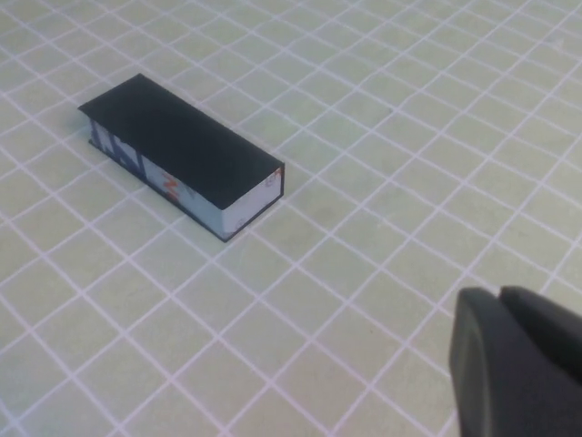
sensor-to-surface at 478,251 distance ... 17 inches
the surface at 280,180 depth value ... 18 inches
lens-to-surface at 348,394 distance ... 14 inches
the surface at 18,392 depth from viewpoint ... 14 inches
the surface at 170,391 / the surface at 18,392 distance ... 4 inches
